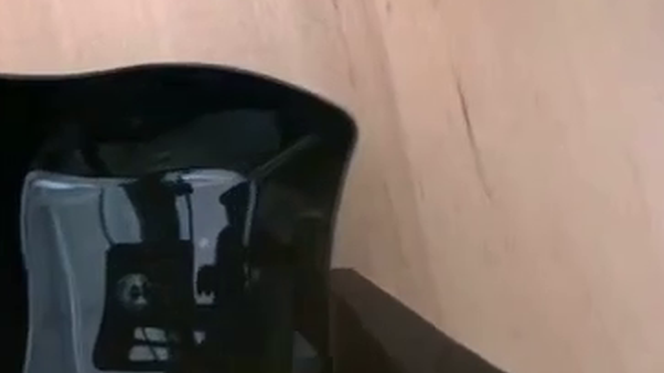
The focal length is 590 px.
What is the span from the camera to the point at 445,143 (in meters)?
0.13

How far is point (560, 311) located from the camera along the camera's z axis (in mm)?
131

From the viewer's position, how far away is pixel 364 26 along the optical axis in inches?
5.18

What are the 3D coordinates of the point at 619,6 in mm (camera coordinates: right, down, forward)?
(60, -38, 133)

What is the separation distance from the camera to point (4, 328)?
106mm

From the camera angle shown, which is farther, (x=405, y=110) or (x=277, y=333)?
(x=405, y=110)

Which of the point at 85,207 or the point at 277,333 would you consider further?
the point at 85,207

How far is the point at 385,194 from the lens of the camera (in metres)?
0.13

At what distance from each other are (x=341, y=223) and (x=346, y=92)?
0.03 metres

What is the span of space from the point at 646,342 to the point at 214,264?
0.298ft

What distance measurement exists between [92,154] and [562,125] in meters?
0.10

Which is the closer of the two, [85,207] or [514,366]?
[85,207]

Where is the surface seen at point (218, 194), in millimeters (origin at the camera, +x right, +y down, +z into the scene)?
(-22, 2, 110)

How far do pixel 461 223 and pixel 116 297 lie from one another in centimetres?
7.3

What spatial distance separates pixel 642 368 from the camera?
13.1 cm

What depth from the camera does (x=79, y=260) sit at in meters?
0.11

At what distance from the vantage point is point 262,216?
0.361 ft
